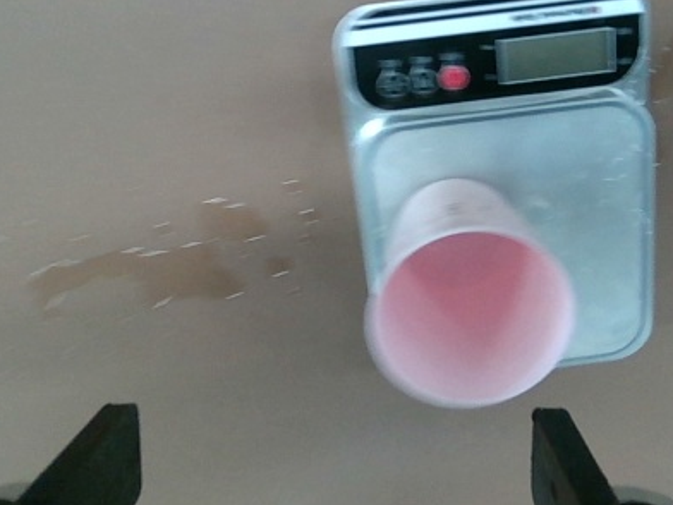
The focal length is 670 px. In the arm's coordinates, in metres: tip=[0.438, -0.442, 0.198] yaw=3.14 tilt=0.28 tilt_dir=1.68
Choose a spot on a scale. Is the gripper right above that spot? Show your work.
Scale: at (510, 90)
Going straight down, the gripper lands at: (348, 152)
Gap right in the picture ~ 0.080 m
Gap up in the picture ~ 0.036 m
Picture right, in the arm's axes = (cos(yaw), sin(yaw)) = (cos(3.14), sin(3.14)) = (-1.000, 0.002)
Picture up, in the arm's axes = (-sin(yaw), cos(yaw)) = (-0.002, -1.000)
Move = gap right * picture right + gap up * picture up = 0.080 * (-1.000, 0.002) + 0.036 * (-0.002, -1.000) = (-0.080, -0.036) m
Target = tip + move = (0.438, -0.442) + (-0.080, -0.036) = (0.358, -0.478) m
Length of the move = sqrt((-0.080)**2 + (-0.036)**2) = 0.088 m
Lined up (within 0.02 m)? 0.088 >= 0.02, so no
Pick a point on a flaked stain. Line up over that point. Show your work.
Flaked stain: at (187, 270)
Going straight down, the gripper lands at: (348, 152)
Gap right in the picture ~ -0.092 m
Gap up in the picture ~ -0.066 m
Picture right, in the arm's axes = (cos(yaw), sin(yaw)) = (cos(3.14), sin(3.14)) = (-1.000, 0.002)
Picture up, in the arm's axes = (-sin(yaw), cos(yaw)) = (-0.002, -1.000)
Move = gap right * picture right + gap up * picture up = -0.092 * (-1.000, 0.002) + (-0.066) * (-0.002, -1.000) = (0.092, 0.066) m
Target = tip + move = (0.438, -0.442) + (0.092, 0.066) = (0.530, -0.376) m
Length of the move = sqrt(0.092**2 + 0.066**2) = 0.113 m
Lined up before moving (within 0.02 m)? 0.113 >= 0.02, so no
